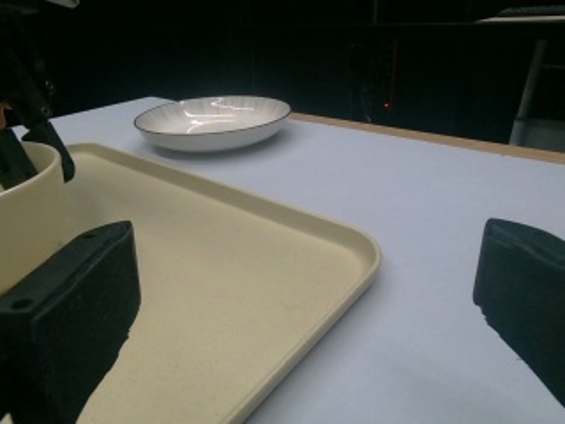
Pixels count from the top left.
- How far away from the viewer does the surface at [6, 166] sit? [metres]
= 0.217
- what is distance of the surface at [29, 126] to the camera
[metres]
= 0.245
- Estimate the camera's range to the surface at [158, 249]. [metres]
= 0.241
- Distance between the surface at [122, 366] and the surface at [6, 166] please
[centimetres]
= 14.1
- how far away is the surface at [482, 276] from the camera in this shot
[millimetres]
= 89
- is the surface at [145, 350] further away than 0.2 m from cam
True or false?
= False
